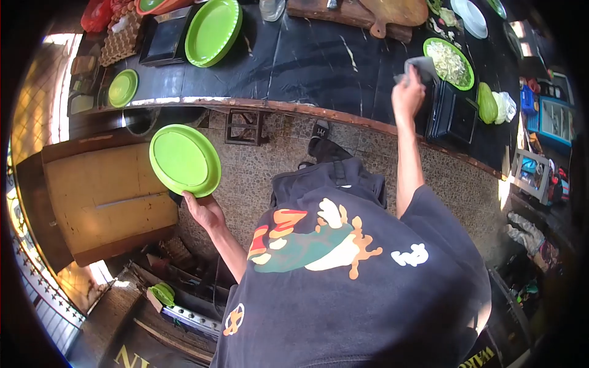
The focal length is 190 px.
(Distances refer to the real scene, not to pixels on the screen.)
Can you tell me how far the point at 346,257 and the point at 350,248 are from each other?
0.059 ft

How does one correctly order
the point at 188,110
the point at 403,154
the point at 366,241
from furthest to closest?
the point at 188,110
the point at 403,154
the point at 366,241

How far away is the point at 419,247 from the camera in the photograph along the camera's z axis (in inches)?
7.58

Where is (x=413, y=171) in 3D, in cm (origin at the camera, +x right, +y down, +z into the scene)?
(25.1, -2.4, 34.8)

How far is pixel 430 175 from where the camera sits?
1317 millimetres

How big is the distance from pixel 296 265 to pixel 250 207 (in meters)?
1.341

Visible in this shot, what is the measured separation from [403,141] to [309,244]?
0.979ft

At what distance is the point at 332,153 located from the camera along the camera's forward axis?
1.983 ft

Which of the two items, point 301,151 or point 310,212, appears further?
point 301,151

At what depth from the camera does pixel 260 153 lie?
53.67 inches

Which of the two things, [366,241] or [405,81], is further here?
[405,81]

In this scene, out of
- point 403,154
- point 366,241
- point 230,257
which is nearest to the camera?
point 366,241

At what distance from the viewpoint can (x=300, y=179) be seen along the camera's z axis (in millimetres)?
469

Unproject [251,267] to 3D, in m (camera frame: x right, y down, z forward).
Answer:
(-0.075, 0.142, 0.288)

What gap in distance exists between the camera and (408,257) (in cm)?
18.8

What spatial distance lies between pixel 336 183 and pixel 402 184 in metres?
0.153

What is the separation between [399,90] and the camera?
0.345 meters

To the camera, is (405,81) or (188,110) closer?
(405,81)

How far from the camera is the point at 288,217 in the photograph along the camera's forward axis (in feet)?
1.223

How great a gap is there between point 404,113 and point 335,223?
28.5 cm

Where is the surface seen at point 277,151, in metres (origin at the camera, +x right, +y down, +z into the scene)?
(-0.134, -0.228, 1.351)

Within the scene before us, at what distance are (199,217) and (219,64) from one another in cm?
43.6

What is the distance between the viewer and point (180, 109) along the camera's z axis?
127.3 cm
